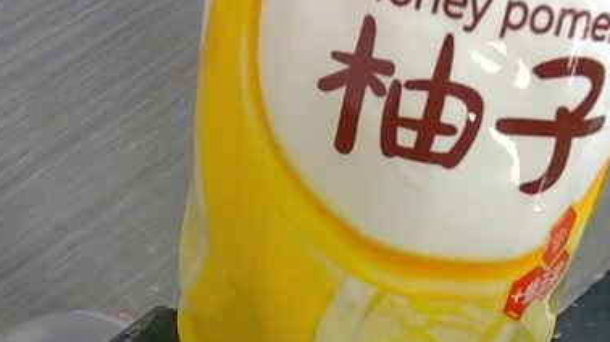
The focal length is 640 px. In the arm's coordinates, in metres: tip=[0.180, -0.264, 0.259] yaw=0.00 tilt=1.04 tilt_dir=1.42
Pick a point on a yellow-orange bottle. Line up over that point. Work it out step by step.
Yellow-orange bottle: at (433, 29)
Where the gripper would land: (339, 324)
Error right in the picture ~ -0.010 m, ignoring height (the point only appears right of the landing spot because of the viewpoint)
Error up in the picture ~ 0.033 m
Picture right, in the arm's axes = (cos(yaw), sin(yaw)) = (cos(0.00), sin(0.00)) = (1.000, 0.000)
Picture up, in the arm's axes = (-sin(yaw), cos(yaw)) = (0.000, 1.000)
Move = error right * picture right + error up * picture up = -0.010 * (1.000, 0.000) + 0.033 * (0.000, 1.000) = (-0.010, 0.033) m
Goal = tip + move = (0.180, -0.264) + (-0.010, 0.033) = (0.170, -0.231) m
Distance to move = sqrt((-0.010)**2 + 0.033**2) = 0.034 m
Already lined up (within 0.02 m)? 0.034 >= 0.02, so no
